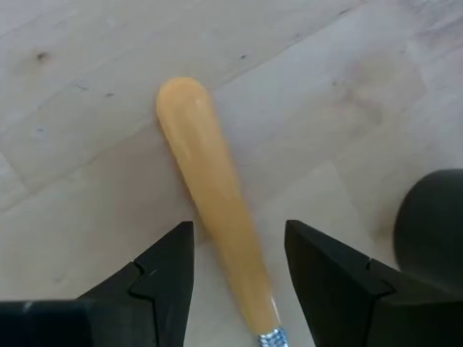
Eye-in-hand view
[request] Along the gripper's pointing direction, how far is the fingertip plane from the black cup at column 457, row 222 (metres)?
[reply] 0.007 meters
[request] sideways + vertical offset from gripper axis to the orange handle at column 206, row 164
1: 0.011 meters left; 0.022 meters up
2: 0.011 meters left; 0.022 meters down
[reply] 1
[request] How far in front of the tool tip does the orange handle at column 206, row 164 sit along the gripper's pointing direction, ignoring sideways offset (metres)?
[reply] 0.008 meters
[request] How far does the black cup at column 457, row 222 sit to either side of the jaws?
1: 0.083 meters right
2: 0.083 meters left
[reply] 1
